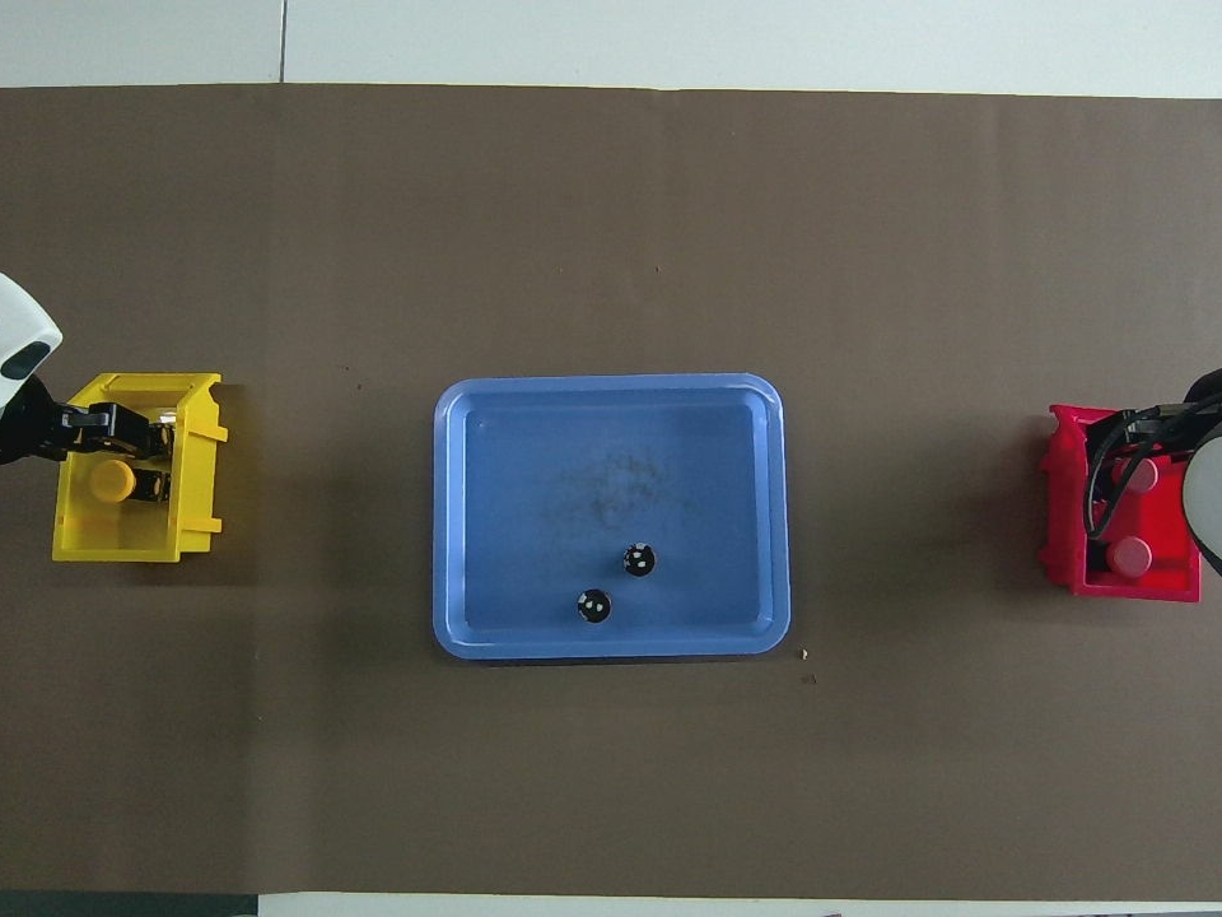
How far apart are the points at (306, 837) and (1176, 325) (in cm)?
98.3
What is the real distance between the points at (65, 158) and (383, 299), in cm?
35.8
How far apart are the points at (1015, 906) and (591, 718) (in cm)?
43.0
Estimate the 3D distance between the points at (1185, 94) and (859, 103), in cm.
33.6
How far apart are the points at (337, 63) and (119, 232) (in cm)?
28.1
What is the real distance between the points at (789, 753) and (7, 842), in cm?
73.6
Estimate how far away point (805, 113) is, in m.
0.890
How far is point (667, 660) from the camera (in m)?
0.834
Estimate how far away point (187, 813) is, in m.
0.811
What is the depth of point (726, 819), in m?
0.818
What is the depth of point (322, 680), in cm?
83.4
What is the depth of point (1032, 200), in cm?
88.5
